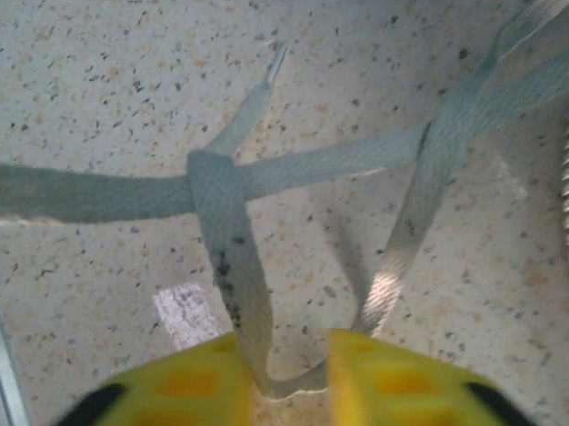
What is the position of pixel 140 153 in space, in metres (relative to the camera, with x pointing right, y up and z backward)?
(-0.055, 0.023, -0.136)

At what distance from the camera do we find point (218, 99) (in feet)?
0.44

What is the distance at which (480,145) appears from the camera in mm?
113

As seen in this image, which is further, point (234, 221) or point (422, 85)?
point (422, 85)

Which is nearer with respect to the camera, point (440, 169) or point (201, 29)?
point (440, 169)

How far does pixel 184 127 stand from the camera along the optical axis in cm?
13.5

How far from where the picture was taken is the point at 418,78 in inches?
4.81

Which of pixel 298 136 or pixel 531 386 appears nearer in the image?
pixel 531 386

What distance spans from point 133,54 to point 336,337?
5.41 inches

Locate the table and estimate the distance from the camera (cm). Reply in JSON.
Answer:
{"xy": [113, 112], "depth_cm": 14.3}

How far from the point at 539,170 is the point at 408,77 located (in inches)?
2.02

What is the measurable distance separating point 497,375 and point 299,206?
0.248 feet

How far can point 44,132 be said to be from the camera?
0.483ft

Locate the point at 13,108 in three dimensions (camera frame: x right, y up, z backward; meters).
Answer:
(-0.117, 0.045, -0.153)

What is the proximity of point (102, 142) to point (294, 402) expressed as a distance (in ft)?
0.39

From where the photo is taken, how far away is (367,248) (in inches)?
4.42

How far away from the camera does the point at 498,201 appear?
108 mm

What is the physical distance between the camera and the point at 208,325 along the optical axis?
4.57 inches
